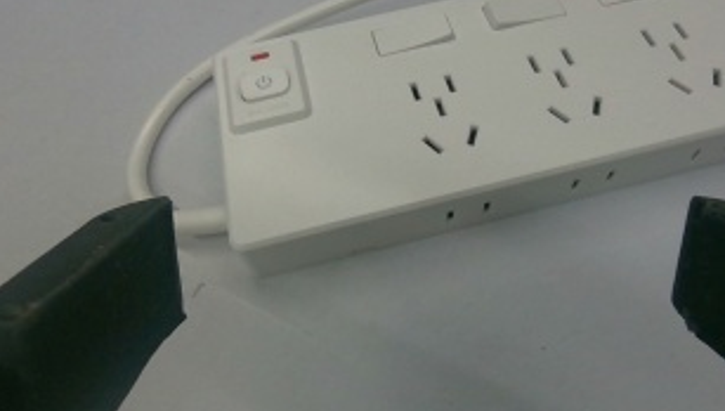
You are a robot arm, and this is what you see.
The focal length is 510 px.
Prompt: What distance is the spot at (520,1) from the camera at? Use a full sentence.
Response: The distance from the camera to the spot at (520,1) is 191 mm.

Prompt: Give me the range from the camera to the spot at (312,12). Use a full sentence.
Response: The spot at (312,12) is at a depth of 215 mm.

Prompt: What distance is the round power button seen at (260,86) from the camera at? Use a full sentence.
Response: The distance from the camera to the round power button seen at (260,86) is 183 mm.

